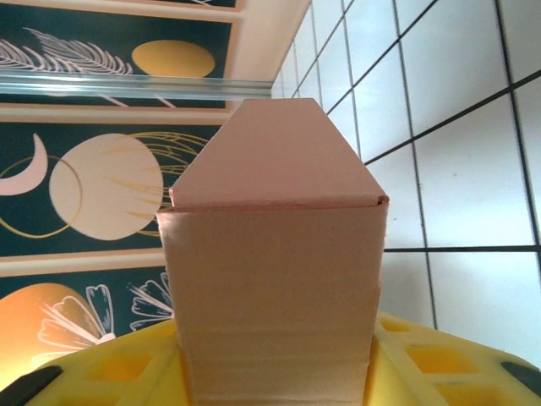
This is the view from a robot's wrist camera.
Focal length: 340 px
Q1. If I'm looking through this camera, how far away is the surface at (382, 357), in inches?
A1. 2.7

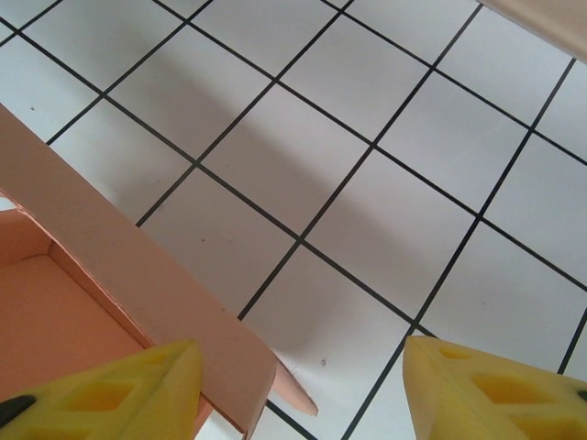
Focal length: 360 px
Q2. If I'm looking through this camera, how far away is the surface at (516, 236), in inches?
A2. 10.9

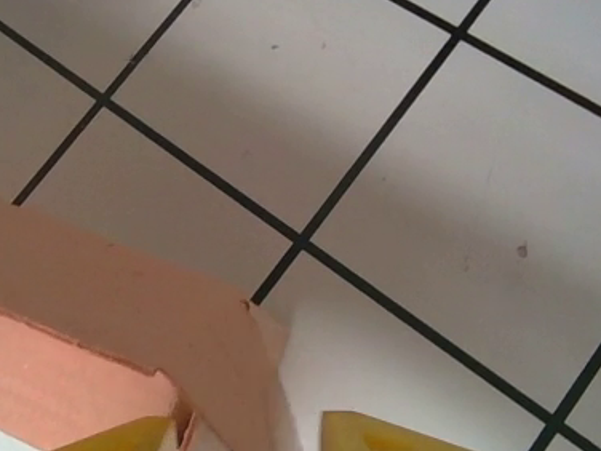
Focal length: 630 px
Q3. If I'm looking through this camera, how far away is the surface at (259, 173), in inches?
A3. 9.3

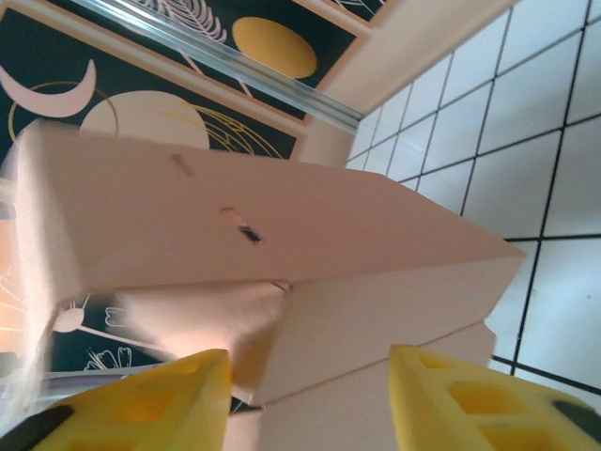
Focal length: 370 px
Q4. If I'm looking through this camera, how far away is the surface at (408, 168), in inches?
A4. 21.3

